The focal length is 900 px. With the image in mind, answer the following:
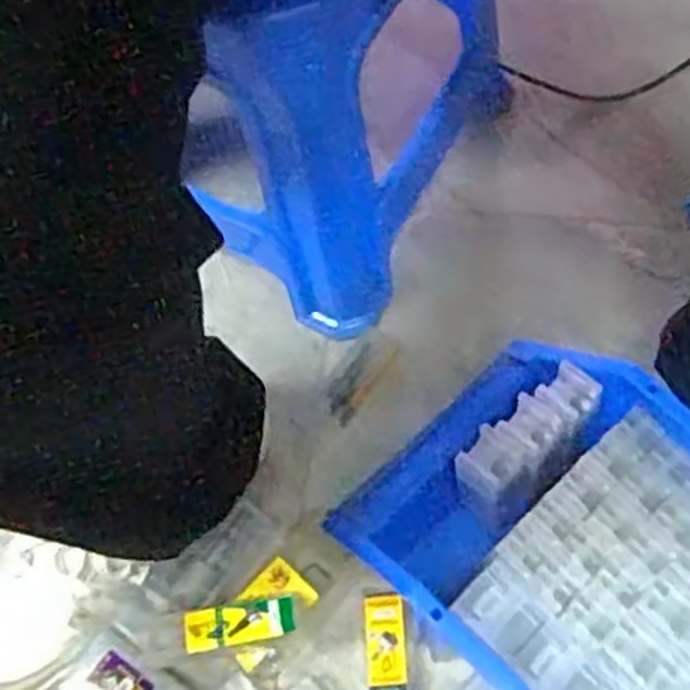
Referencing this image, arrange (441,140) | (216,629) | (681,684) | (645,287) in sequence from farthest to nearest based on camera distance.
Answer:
(645,287), (441,140), (216,629), (681,684)

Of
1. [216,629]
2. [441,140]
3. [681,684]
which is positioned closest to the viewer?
[681,684]

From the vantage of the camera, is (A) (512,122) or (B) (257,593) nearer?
(B) (257,593)

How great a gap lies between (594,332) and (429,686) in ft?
1.04

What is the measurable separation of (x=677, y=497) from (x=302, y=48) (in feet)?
1.17

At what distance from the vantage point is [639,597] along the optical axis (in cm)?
52.3

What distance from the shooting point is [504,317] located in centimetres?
75.3

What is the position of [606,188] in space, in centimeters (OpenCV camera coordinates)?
(23.8, -14.3, 80.5)

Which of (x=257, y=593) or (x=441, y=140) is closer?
(x=257, y=593)

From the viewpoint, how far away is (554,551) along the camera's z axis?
1.774 feet

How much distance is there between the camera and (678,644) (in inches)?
20.05

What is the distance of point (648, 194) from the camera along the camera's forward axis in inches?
31.48

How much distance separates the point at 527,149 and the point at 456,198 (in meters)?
0.09

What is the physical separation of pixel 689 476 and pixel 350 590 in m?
0.24

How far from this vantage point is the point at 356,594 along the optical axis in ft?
2.08

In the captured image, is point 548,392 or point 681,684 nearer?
point 681,684

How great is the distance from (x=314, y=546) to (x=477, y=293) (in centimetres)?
25.8

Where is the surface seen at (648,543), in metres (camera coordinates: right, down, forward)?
(0.184, 0.120, 0.536)

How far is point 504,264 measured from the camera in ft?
2.56

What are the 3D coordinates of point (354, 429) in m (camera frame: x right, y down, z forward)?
(0.008, 0.065, 0.691)

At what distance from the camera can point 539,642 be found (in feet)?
1.72

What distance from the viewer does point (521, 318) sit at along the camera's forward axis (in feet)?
2.48

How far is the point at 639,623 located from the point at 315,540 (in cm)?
23.5
